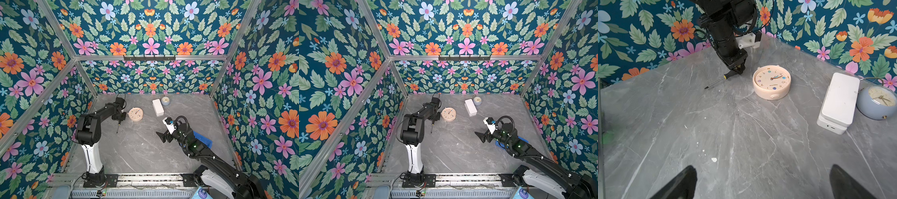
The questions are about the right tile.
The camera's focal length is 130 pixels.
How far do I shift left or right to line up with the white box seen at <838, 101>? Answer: Right: 19.4 cm.
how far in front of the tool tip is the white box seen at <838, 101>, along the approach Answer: Around 22.4 cm.
